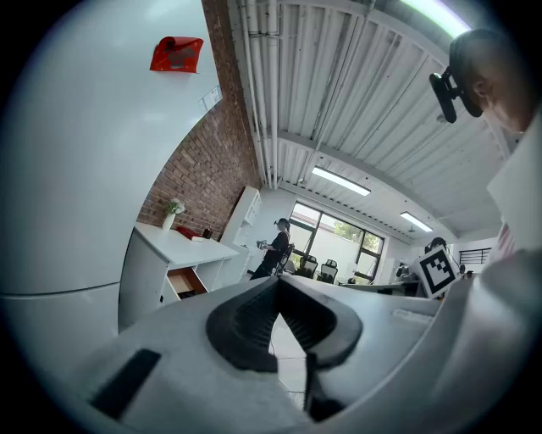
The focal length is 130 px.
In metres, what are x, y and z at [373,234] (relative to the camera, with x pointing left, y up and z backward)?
(-3.438, -0.709, -3.850)

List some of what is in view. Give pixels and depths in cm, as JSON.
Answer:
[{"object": "drawer", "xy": [184, 281], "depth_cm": 78.4}]

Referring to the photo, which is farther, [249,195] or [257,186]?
[257,186]

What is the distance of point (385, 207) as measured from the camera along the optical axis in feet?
8.903

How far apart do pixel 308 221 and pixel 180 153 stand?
3.651m

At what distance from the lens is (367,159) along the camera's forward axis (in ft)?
6.026

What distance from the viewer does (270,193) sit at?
383.3 centimetres

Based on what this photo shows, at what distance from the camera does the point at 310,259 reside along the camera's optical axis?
3303mm

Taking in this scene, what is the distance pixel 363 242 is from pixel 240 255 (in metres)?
3.961

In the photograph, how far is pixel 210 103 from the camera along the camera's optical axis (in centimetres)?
38.4

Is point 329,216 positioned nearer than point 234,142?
No

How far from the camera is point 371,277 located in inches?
137.32

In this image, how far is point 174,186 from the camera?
3.249 ft

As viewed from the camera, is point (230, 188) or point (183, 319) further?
point (230, 188)

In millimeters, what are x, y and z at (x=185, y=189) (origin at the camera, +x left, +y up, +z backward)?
(935, 258, -1142)

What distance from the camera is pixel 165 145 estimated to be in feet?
1.001

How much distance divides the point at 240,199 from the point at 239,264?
4.100 ft

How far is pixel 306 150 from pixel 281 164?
114.2 centimetres
